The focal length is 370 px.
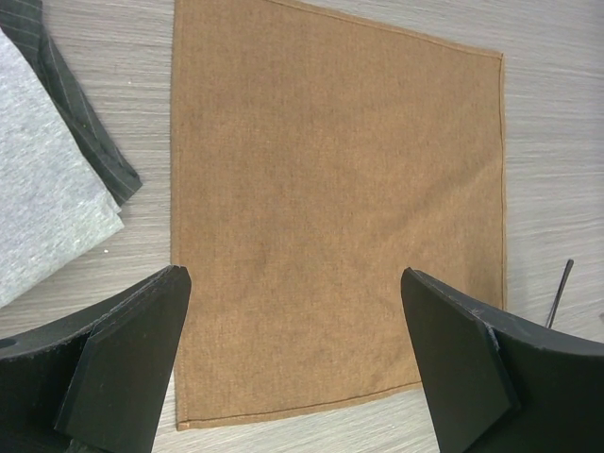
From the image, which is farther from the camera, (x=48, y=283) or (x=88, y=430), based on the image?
(x=48, y=283)

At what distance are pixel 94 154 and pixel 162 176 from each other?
6.2 cm

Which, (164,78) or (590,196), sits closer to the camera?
(164,78)

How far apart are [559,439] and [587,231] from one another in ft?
2.419

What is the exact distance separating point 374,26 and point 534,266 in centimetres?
43.8

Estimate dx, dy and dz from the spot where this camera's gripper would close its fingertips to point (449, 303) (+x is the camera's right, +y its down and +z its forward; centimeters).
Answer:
(4.4, 0.3, -4.7)

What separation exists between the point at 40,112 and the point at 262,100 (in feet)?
0.683

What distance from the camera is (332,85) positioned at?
1.456 ft

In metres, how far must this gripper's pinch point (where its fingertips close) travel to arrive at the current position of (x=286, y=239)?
0.269

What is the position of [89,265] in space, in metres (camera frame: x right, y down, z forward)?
(-0.198, 0.034, 0.340)

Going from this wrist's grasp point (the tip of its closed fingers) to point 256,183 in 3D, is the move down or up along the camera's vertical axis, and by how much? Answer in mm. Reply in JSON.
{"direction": "up", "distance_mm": 67}

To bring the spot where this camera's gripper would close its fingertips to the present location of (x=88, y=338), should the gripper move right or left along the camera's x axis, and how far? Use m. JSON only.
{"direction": "left", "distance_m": 0.042}

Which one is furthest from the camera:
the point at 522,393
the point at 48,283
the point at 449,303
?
the point at 48,283

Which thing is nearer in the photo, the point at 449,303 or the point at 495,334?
the point at 495,334

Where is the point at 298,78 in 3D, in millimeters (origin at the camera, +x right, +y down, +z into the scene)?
(-5, -173, 426)

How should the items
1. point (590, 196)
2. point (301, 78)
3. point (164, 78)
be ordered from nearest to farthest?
point (164, 78)
point (301, 78)
point (590, 196)

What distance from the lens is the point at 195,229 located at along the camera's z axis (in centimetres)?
37.9

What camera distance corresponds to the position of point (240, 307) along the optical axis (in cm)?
39.7

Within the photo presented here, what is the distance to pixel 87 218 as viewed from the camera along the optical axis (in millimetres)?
301

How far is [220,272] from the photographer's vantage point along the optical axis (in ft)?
1.275

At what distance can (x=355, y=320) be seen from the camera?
45.2 centimetres

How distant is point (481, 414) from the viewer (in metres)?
0.085

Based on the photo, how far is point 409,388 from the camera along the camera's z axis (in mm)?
483

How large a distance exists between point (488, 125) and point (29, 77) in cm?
55.7

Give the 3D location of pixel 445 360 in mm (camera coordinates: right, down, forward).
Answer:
(41, 38, 105)

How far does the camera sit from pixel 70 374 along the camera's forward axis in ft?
0.235

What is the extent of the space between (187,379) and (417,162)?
381 mm
